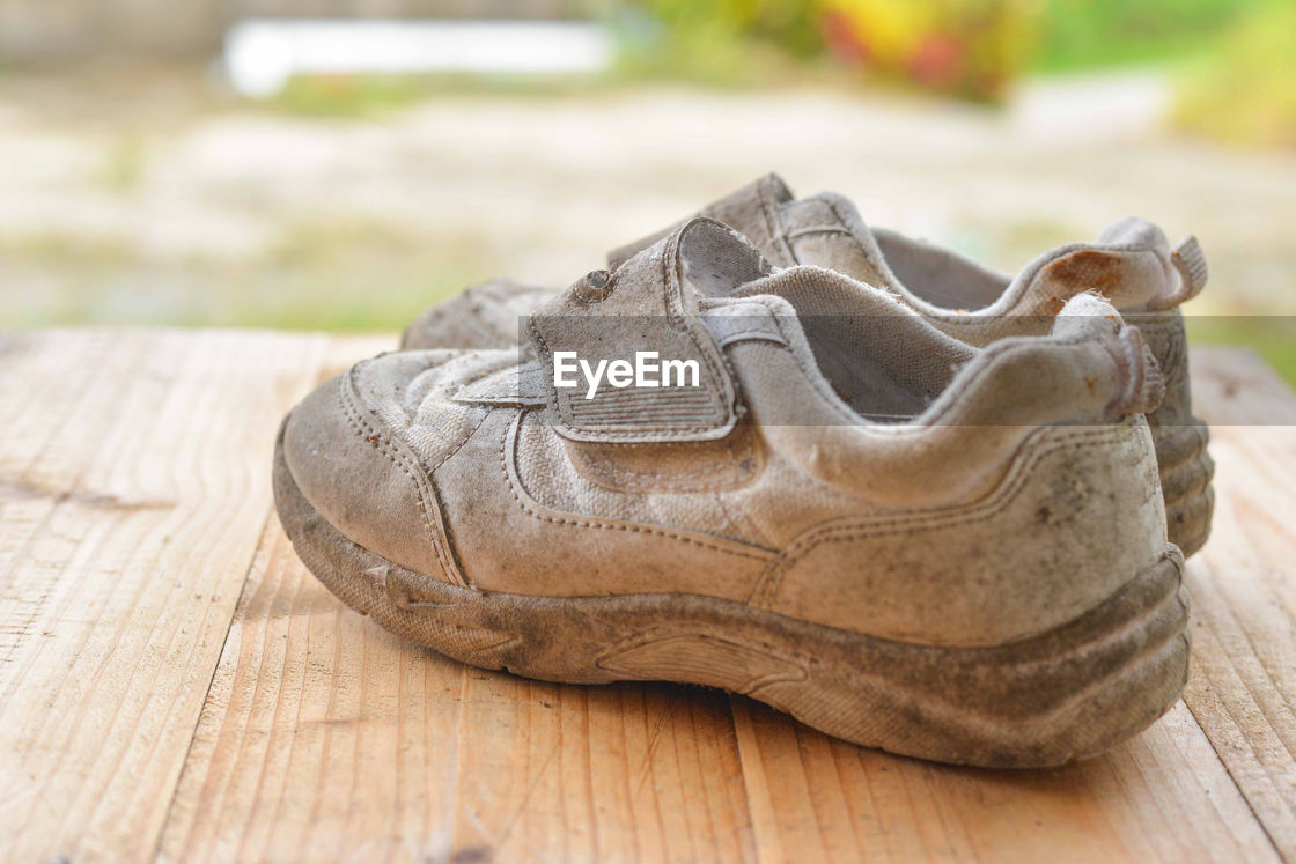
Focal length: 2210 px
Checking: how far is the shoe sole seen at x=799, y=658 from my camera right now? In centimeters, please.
roughly 45.6 centimetres

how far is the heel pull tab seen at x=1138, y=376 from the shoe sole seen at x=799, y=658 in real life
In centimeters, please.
roughly 9.0 centimetres

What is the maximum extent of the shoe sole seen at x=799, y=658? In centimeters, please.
roughly 18.0 centimetres

